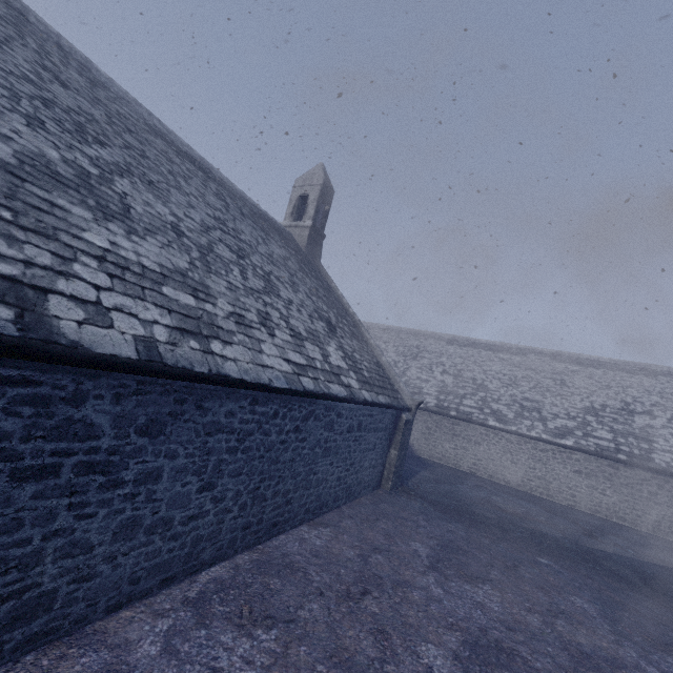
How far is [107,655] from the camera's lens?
3.34m

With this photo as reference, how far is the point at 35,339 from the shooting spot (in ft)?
8.89

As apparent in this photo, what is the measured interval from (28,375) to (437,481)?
50.1ft

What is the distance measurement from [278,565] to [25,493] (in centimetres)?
398

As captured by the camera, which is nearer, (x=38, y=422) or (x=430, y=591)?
(x=38, y=422)

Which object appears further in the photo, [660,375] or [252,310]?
[660,375]

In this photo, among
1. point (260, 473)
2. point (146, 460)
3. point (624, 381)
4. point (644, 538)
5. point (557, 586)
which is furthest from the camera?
point (624, 381)

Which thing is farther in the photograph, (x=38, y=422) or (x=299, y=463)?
(x=299, y=463)

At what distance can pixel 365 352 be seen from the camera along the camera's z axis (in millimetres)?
12344

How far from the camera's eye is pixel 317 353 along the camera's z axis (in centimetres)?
802

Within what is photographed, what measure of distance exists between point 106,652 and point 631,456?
21.0 metres

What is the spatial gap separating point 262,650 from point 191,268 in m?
5.29

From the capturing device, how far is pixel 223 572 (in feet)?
16.5

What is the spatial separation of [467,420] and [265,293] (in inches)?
633

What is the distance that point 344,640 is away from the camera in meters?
4.31

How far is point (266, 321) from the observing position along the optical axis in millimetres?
6789

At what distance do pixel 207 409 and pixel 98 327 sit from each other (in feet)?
5.78

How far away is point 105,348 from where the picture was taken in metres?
3.21

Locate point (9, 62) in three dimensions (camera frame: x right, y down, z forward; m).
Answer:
(-4.98, -4.18, 5.13)

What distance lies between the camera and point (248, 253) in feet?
27.9

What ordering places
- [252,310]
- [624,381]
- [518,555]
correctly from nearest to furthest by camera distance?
[252,310], [518,555], [624,381]

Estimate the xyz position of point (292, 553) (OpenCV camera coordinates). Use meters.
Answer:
(-0.78, 3.90, 6.04)

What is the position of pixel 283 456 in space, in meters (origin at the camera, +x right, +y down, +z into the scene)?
(-0.99, 2.25, 6.29)
